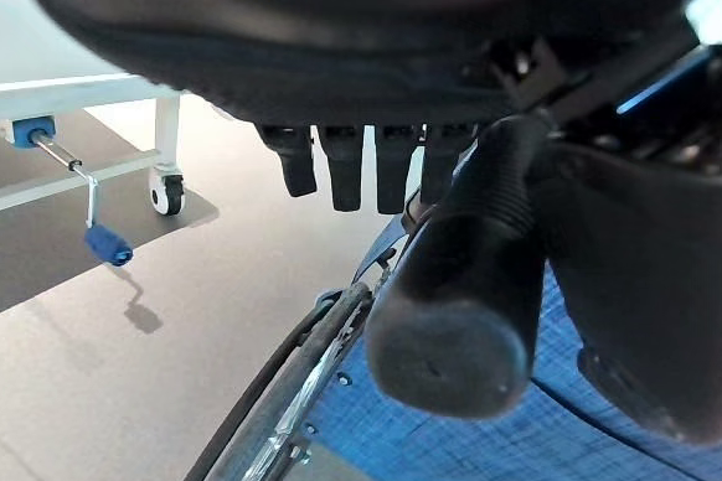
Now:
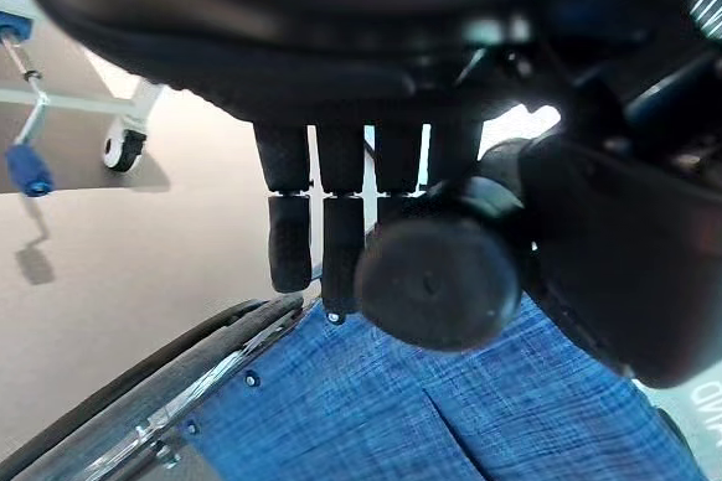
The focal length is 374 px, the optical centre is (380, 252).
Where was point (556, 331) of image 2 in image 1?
hidden
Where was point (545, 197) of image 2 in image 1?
on the gripper
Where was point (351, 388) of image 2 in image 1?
hidden
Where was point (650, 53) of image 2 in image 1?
on the gripper
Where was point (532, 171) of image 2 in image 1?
on the gripper
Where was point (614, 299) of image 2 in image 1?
on the gripper
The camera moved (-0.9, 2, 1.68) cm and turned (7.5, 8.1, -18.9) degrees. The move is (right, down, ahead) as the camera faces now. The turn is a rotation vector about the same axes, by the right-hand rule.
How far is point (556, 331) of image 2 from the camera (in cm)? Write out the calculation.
Same point in image 1: hidden, so can't triangulate
Depth ~ 20.8 cm
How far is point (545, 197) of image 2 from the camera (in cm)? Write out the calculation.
Same point in image 1: it moves with the camera, so can't triangulate
Depth ~ 6.7 cm
